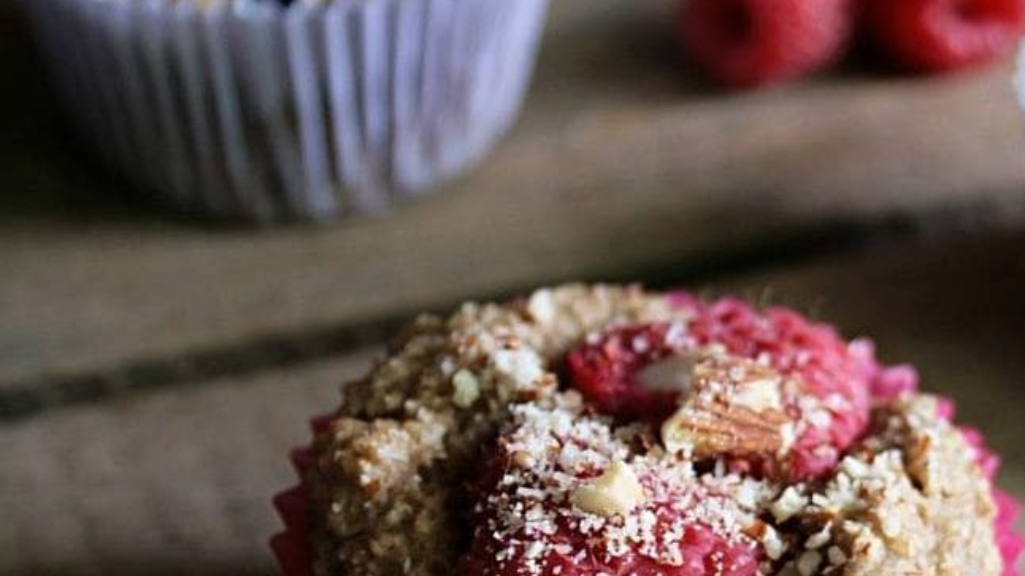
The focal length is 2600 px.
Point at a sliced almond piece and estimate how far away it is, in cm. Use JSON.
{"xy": [730, 411], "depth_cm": 24.7}
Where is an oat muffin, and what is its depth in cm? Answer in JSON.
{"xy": [644, 533], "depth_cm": 23.4}
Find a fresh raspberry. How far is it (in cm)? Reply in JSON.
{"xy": [597, 559], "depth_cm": 23.2}
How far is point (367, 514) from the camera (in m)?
0.24
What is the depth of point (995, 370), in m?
0.33
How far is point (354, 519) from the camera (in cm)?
24.5
